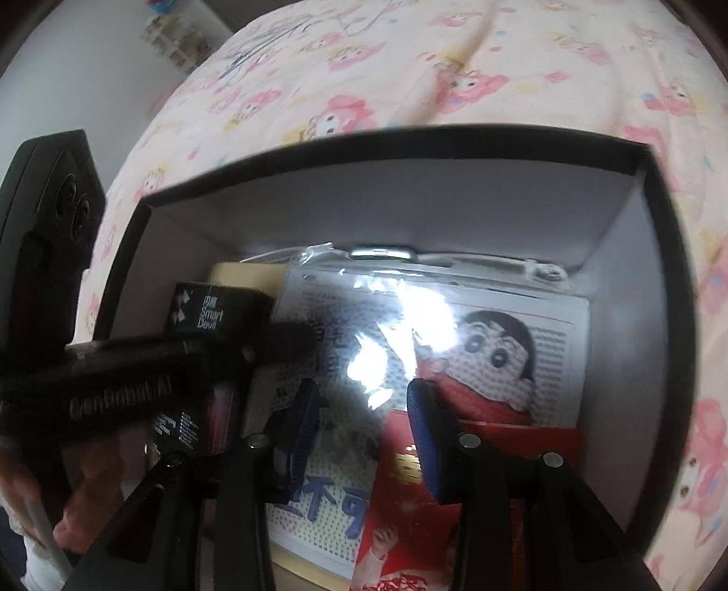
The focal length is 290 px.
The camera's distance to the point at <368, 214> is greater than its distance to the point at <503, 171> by 2 in.
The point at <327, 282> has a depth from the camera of 6 in.
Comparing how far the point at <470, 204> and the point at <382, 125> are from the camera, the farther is the point at <382, 125>.
